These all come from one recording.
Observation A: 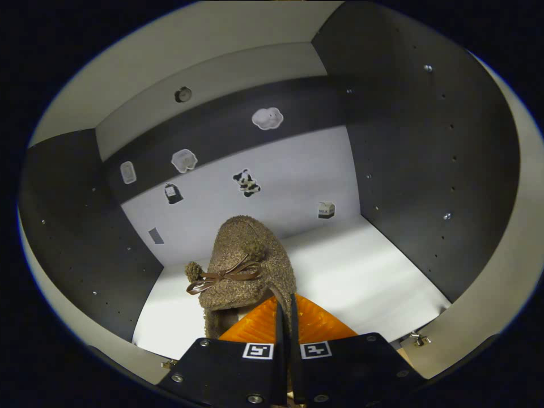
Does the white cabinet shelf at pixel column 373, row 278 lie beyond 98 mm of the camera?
Yep
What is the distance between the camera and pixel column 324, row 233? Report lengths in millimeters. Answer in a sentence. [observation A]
Its depth is about 352 mm.
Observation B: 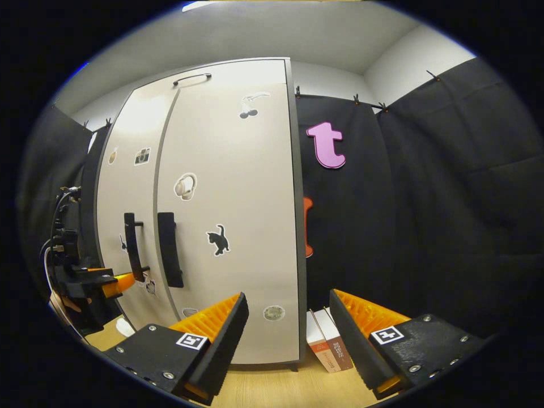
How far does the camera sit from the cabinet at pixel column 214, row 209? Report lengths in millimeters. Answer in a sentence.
Its depth is about 268 mm.
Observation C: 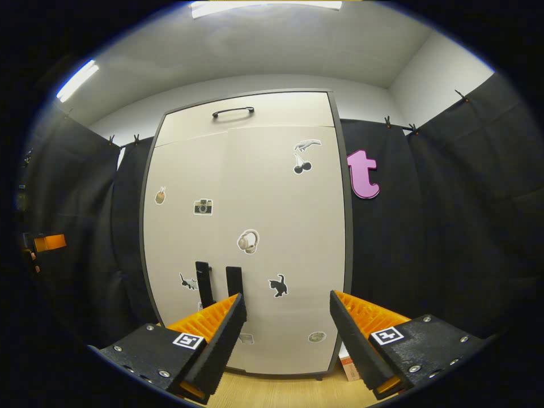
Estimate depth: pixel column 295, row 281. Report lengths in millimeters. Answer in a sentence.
Pixel column 295, row 281 sits about 292 mm away.
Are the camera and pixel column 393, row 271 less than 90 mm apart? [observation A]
Nope
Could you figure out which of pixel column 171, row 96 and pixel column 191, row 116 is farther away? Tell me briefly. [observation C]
Probably pixel column 171, row 96.
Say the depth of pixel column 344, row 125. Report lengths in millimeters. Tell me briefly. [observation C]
Roughly 915 mm.
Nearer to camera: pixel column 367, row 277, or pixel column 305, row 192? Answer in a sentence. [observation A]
That's pixel column 367, row 277.
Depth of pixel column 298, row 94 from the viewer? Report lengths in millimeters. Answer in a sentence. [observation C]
The depth is 426 mm.
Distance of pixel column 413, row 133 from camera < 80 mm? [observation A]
Nope
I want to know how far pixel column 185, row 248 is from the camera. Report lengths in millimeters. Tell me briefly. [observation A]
Around 366 mm.
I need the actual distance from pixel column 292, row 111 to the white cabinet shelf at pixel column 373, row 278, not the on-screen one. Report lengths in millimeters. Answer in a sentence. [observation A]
It's about 323 mm.
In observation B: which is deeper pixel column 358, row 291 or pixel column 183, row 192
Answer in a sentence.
That's pixel column 358, row 291.
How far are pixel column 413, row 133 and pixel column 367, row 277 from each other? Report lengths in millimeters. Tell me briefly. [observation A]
About 221 mm, straight-line.
